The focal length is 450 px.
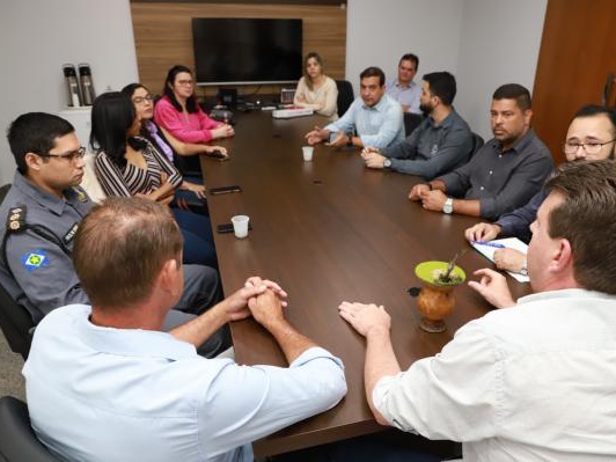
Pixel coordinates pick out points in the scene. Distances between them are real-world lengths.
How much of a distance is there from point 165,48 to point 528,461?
17.4 feet

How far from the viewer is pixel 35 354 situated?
91 cm

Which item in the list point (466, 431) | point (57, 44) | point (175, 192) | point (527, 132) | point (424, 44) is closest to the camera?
point (466, 431)

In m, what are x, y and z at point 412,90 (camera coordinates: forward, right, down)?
(5.17, 1.21, -1.62)

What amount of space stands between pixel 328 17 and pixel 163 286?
5.08 metres

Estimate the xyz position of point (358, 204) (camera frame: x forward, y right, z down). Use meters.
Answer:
(2.17, 0.24, -0.13)

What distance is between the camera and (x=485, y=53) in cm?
514

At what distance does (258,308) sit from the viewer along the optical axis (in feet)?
4.23

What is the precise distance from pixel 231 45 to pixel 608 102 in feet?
12.5

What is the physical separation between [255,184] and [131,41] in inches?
137

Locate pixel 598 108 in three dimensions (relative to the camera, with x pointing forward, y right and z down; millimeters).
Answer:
(1852, 1218, -515)

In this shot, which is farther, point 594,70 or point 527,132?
point 594,70

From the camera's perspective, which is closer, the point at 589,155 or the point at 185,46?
the point at 589,155

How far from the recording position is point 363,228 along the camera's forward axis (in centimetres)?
189

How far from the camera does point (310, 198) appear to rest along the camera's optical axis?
88.5 inches

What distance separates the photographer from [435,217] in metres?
2.02

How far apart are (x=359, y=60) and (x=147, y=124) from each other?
3307 mm

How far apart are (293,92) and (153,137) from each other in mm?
2486

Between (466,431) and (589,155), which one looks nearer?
(466,431)

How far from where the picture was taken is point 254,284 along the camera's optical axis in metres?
1.39

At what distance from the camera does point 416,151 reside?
326 centimetres

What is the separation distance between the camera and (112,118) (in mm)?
2423

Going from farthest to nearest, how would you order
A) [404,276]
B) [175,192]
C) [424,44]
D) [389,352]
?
1. [424,44]
2. [175,192]
3. [404,276]
4. [389,352]
